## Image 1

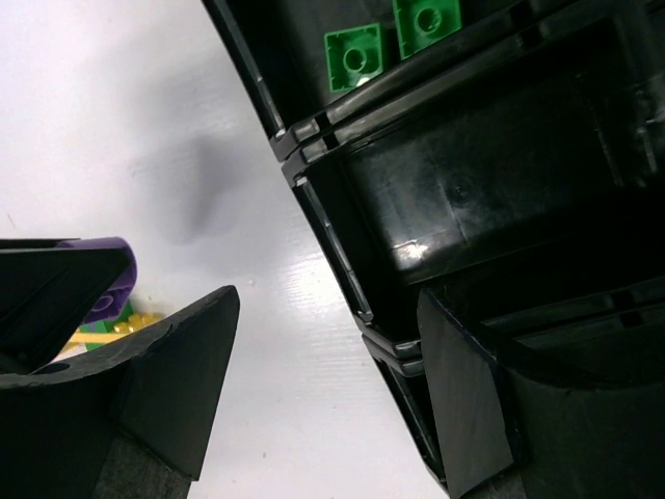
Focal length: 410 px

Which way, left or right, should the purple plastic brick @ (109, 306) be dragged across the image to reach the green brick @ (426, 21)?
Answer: right
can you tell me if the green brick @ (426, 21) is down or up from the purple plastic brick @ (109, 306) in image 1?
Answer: up
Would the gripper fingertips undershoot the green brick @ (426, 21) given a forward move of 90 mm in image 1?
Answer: yes
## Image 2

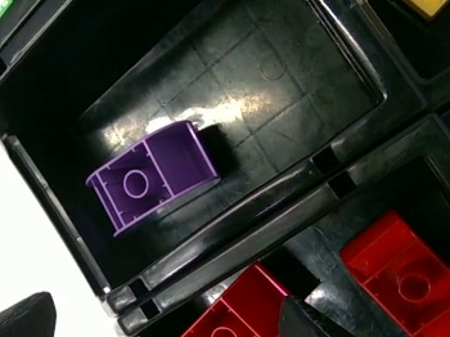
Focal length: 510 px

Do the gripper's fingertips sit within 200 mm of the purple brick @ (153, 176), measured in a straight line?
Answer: yes
